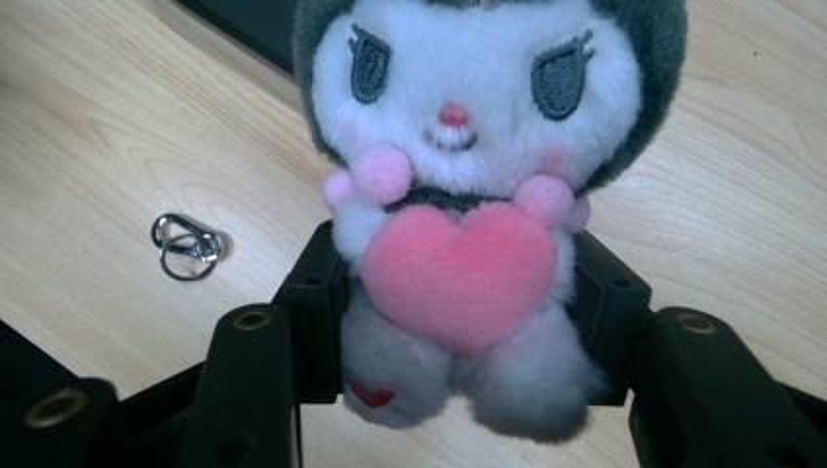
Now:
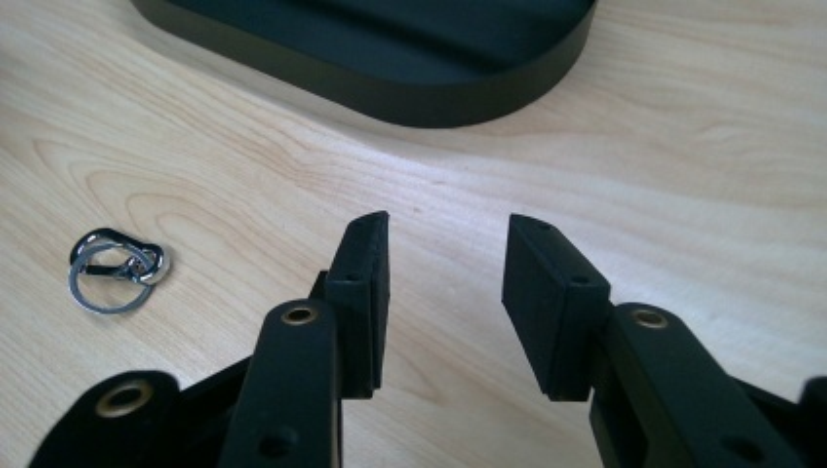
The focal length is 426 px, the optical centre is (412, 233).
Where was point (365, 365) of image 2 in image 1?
on the gripper
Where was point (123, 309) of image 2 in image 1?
[197, 276]
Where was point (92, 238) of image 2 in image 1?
[164, 221]
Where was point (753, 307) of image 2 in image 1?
hidden
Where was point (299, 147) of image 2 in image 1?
[315, 155]
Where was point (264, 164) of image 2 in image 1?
[287, 168]
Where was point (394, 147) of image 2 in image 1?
hidden
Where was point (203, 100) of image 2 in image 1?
[231, 97]
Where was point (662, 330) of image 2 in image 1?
on the gripper
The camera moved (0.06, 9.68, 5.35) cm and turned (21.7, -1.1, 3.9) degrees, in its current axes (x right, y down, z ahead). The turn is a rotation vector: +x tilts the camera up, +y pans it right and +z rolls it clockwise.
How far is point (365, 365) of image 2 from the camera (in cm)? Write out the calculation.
Same point in image 1: it moves with the camera, so can't triangulate
Estimated depth ≈ 7.9 cm
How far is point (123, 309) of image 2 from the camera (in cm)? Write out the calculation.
Same point in image 1: (197, 276)
Lens distortion: small
Corrected for the turn = (197, 276) rotated by (-21.7, 1.1, -3.9) degrees = (190, 470)
Disparity in y = 470 - 309 = 161 px
Pixels from centre = 470 - 233 = 237 px
Depth = (focal length · move down - pixels from centre · move ahead) / disparity = (426 · 9.68 - 237 · 5.35) / 161 = (4123.68 - 1267.95) / 161 = 2855.73 / 161 = 17.7 cm
